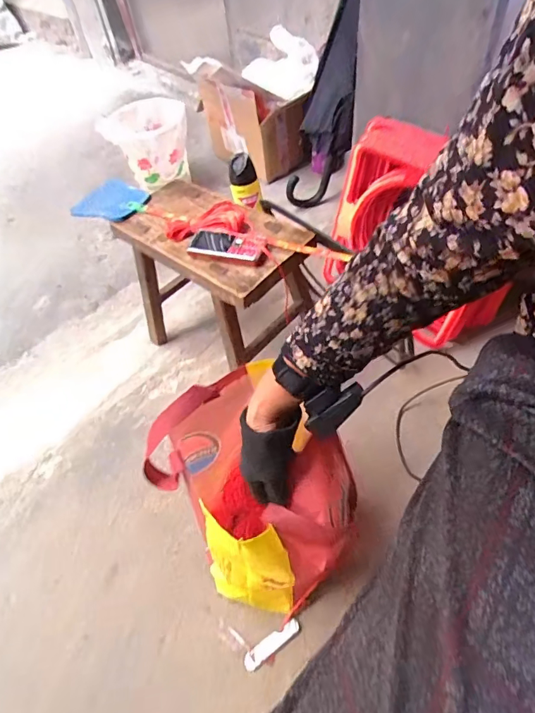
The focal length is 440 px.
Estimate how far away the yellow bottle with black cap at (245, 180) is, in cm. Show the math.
Edge pixels: (237, 153), (251, 208)
Actual span ≈ 12.5 cm
Span in pixels = √((251 - 237)² + (208 - 153)²) = 57 px
Depth = focal length × actual span / span in pixels = 440 × 12.5 / 57 = 96.5 cm
